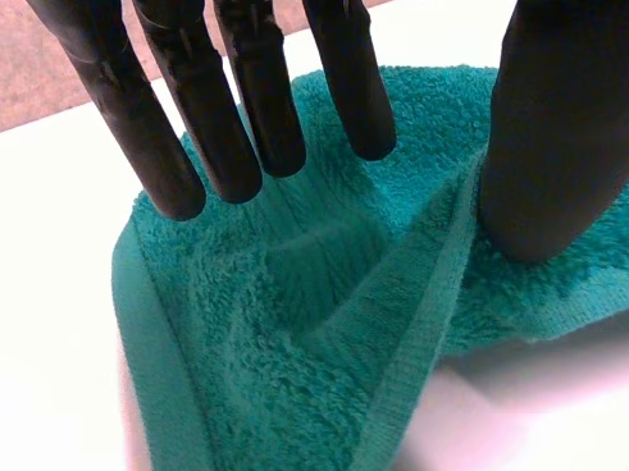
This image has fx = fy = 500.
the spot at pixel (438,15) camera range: 23.2 in
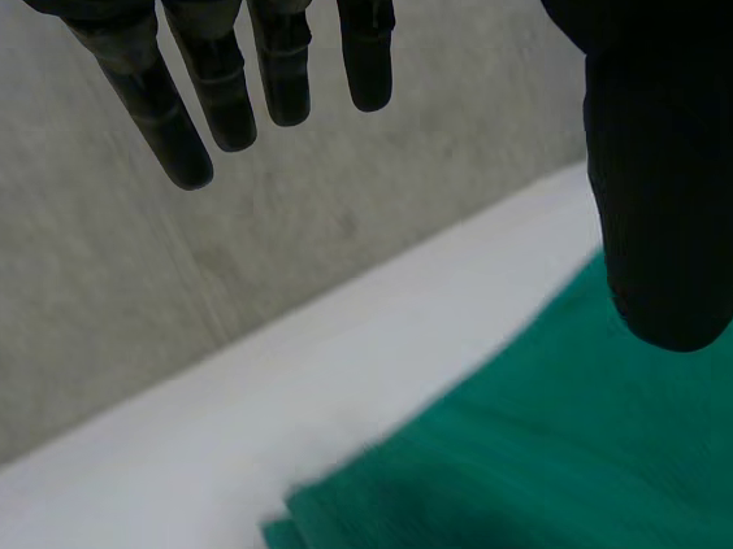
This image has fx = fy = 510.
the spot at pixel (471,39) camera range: 30.6 in
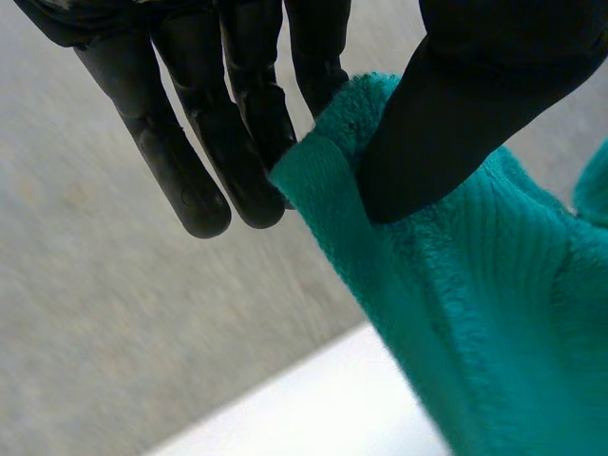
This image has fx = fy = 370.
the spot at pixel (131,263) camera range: 22.6 in
